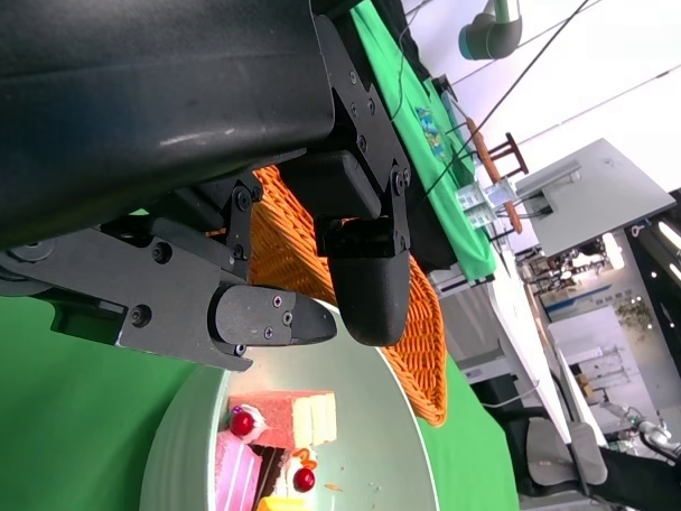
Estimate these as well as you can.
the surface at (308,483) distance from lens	300 mm.
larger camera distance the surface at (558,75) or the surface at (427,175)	The surface at (558,75).
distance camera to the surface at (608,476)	1738 mm.
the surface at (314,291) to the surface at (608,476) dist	1988 mm.
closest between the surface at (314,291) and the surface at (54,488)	The surface at (54,488).
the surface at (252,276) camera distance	364 mm.
